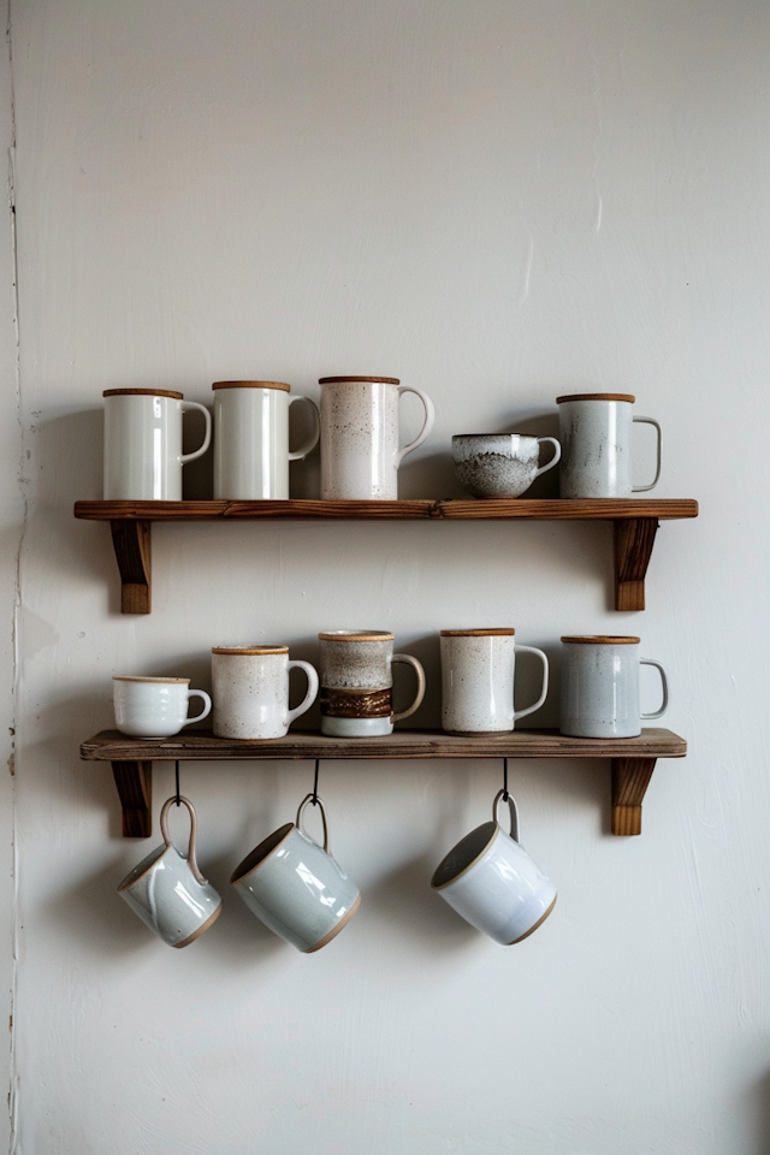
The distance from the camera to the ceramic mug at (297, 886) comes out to 1.50 metres.
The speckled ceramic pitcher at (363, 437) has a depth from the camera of 1.50 metres.
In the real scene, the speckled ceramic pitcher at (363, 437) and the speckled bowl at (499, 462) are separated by 0.13 metres, point to point.
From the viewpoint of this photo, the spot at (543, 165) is 1.60 metres away.
